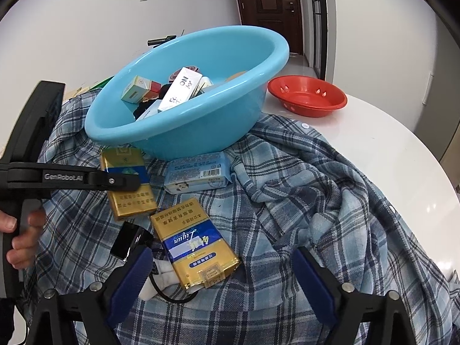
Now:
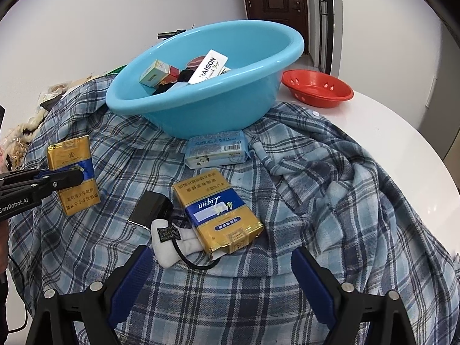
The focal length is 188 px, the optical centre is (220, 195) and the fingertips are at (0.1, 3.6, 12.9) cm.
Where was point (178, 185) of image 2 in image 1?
[155, 216]
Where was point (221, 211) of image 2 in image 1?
[197, 246]
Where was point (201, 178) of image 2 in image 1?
[178, 209]
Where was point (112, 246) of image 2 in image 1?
[98, 274]
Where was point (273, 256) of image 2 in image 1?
[250, 291]
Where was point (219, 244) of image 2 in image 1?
[193, 281]
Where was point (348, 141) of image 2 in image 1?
[338, 161]
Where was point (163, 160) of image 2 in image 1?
[145, 184]
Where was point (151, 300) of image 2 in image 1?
[136, 326]
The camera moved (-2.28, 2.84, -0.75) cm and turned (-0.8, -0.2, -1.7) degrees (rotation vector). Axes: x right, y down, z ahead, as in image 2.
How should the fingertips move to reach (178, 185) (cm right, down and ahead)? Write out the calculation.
Match in image 1: (155, 216)
Lens distortion: too large to triangulate
Estimated depth ≈ 19.3 cm
Right of the camera = (x - centre x) * depth / focal length = (178 - 220) * 19.3 / 188 = -4.3 cm
Down from the camera = (y - centre y) * depth / focal length = (185 - 195) * 19.3 / 188 = -1.0 cm
Offset = (right, down, depth) - fingertips = (-4.3, -1.0, 19.3) - (0.1, 3.6, 12.9) = (-4.4, -4.6, 6.4) cm
Would the fingertips close on that exact spot? no
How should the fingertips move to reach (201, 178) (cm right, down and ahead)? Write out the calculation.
Match in image 1: (178, 209)
Lens distortion: small
Without the rotation = (178, 209) rotated by (0.8, 0.2, 1.7) degrees = (178, 205)
Disparity in y = 205 - 178 = 27 px
Pixels from centre = 205 - 195 = 10 px
Depth = (focal length * move down - pixels from centre * move ahead) / disparity = (188 * 2.84 - 10 * (-0.75)) / 27 = (533.92 - (-7.5)) / 27 = 541.42 / 27 = 20.1 cm
Right of the camera = (x - centre x) * depth / focal length = (201 - 220) * 20.1 / 188 = -2.0 cm
Down from the camera = (y - centre y) * depth / focal length = (178 - 195) * 20.1 / 188 = -1.8 cm
Offset = (right, down, depth) - fingertips = (-2.0, -1.8, 20.1) - (0.1, 3.6, 12.9) = (-2.1, -5.4, 7.2) cm
Would the fingertips close on that exact spot? no
